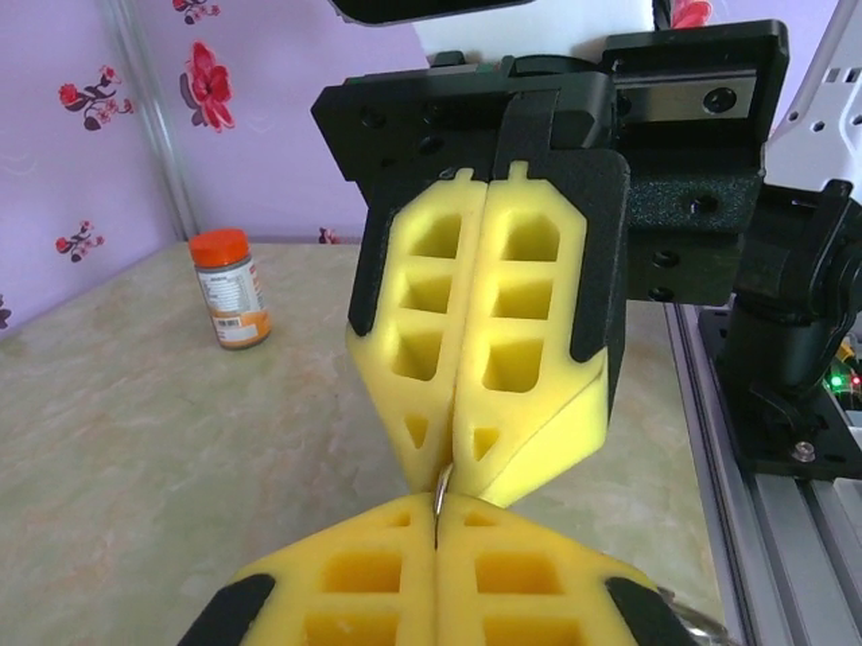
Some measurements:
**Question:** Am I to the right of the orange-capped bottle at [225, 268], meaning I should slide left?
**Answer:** yes

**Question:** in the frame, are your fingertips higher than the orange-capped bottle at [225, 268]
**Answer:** no

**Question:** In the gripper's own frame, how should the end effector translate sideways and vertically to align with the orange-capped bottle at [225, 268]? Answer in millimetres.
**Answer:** left by 196 millimetres and down by 119 millimetres

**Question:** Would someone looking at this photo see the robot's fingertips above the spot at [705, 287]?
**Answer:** no

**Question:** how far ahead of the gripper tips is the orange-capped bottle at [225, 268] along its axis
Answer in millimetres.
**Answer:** 372 millimetres

